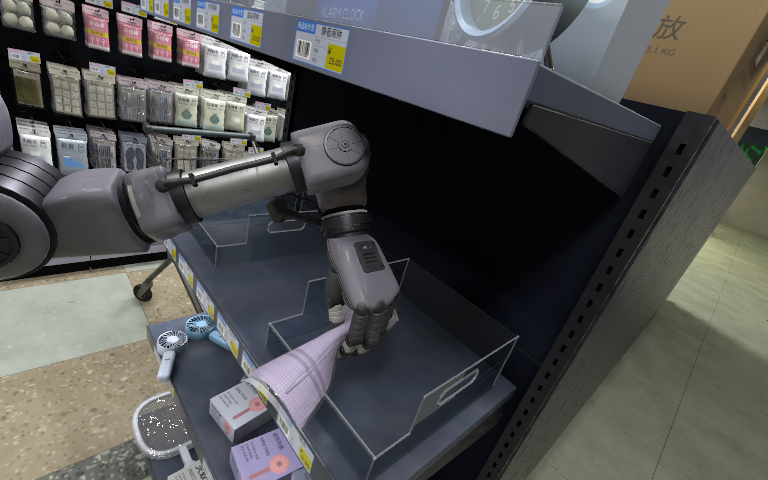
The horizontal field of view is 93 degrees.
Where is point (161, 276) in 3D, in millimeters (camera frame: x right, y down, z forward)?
(-1292, 212, 2127)

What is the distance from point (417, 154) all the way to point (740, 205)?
1342.5 cm

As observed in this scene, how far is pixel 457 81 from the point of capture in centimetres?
25.1

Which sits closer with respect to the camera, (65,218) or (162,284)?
(65,218)

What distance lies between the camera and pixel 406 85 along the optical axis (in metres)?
0.283

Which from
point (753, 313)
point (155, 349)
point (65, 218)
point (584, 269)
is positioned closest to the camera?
point (65, 218)

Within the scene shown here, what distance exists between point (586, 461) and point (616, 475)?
0.134 meters

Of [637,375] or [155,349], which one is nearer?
[155,349]

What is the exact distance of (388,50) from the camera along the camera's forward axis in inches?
11.49

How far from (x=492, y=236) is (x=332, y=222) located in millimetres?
355

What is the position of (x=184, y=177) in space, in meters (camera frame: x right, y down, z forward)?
(-0.186, -0.058, 0.342)

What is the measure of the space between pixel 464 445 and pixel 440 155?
0.523m

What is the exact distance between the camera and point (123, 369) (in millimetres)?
1534

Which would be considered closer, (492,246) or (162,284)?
(492,246)

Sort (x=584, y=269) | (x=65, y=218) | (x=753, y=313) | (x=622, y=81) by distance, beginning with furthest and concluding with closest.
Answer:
(x=753, y=313)
(x=584, y=269)
(x=622, y=81)
(x=65, y=218)

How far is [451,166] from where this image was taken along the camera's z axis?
28.45 inches

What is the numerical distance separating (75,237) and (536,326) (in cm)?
64.0

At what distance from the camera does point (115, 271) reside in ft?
6.776

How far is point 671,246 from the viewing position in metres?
0.885

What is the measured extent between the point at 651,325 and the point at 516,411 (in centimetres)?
329.6

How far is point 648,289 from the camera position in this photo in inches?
41.91

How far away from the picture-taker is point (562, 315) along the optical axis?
1.976 feet

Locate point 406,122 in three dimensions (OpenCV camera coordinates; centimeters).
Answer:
(4.9, -25.4, 79.2)
